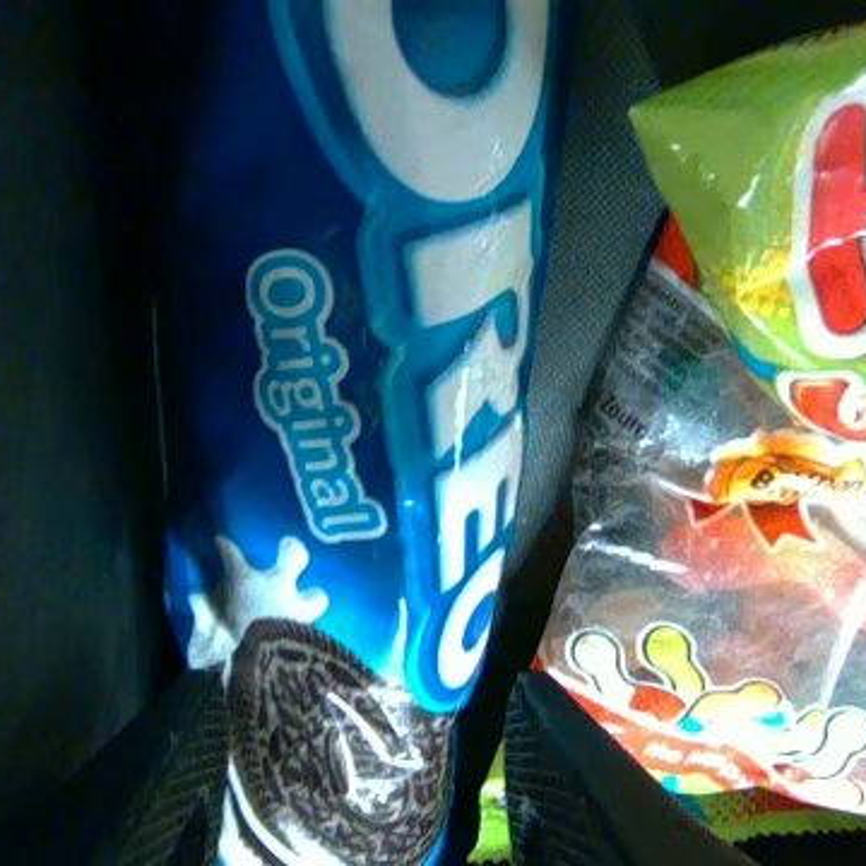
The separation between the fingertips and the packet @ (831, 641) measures 3 inches.
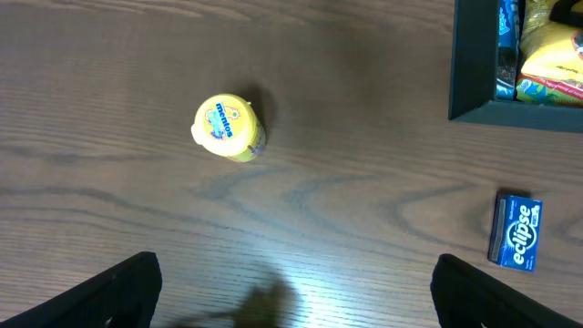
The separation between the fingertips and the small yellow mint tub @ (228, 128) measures 7 inches.
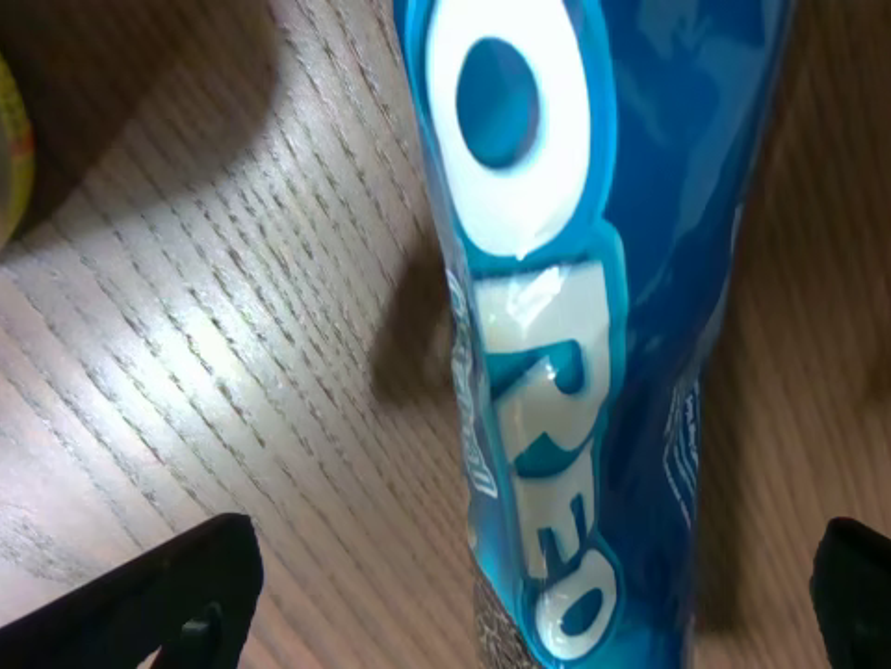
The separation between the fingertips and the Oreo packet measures 3 inches.
